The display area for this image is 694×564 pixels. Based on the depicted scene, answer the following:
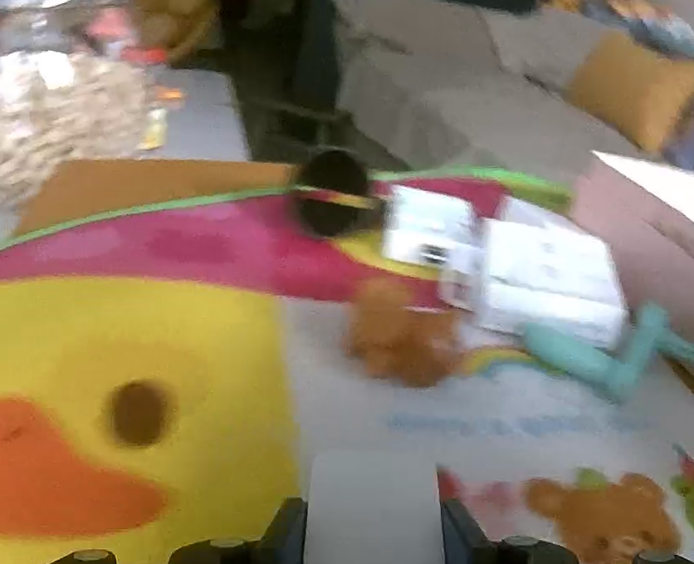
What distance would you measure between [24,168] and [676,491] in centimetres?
62.2

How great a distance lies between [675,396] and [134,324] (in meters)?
0.242

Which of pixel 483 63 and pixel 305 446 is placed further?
pixel 483 63

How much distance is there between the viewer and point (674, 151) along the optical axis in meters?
1.295

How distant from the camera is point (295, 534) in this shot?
11.5 cm

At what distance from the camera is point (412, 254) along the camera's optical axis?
1.076 feet

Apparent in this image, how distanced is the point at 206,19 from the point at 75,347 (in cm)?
201.8

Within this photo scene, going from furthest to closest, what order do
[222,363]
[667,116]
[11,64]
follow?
[667,116], [11,64], [222,363]

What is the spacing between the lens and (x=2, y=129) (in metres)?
0.560

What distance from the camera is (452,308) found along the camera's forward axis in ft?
0.973

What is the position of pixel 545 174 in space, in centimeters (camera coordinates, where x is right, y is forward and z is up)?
(31.7, 96.2, 17.9)

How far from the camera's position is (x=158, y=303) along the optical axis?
252 millimetres

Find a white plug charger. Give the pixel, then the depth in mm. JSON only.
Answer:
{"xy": [371, 524], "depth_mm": 125}

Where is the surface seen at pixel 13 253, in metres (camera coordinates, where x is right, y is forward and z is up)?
(-0.169, 0.285, 0.019)

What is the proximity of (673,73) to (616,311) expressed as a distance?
128.2 centimetres

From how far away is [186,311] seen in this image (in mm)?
250

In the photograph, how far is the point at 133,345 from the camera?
223 millimetres

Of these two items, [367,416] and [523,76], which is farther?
[523,76]

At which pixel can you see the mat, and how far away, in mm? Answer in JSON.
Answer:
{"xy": [34, 416], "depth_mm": 180}
